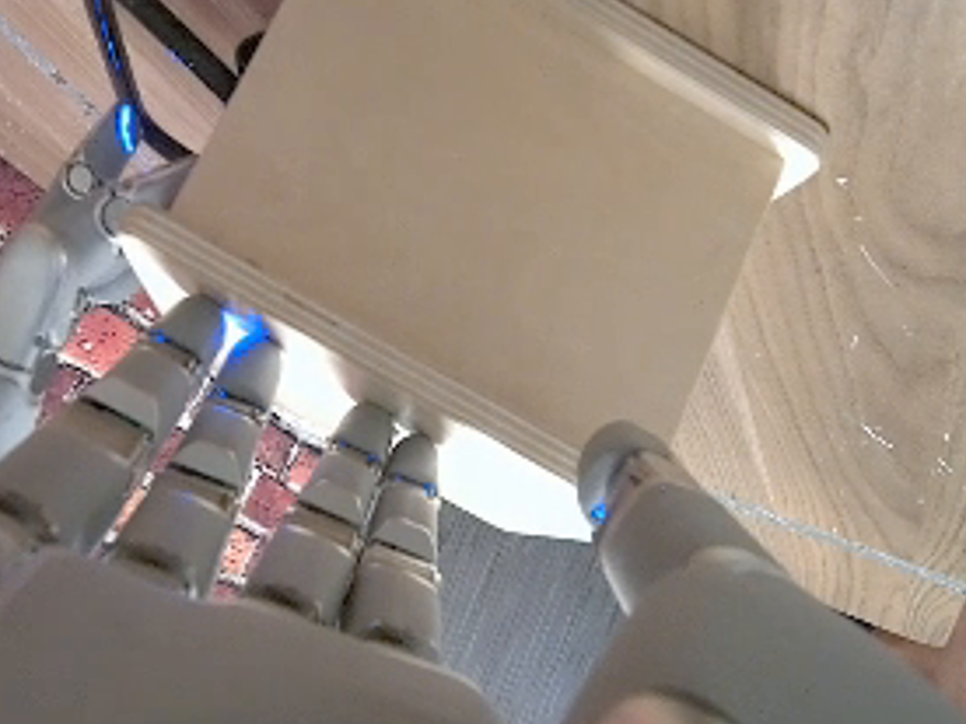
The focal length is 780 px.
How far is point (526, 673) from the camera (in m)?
2.241
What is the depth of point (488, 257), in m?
0.183
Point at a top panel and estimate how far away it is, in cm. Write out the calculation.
Position in the image: (491, 190)
Edges: (242, 82), (712, 340)
Size in the image = sqrt((712 - 242)**2 + (340 - 82)**2) = 536 px
Actual size ~ 12.5 cm
Distance = focal length * actual size / size in the image = 780 * 12.5 / 536 = 18.2 cm
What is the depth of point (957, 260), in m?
0.233
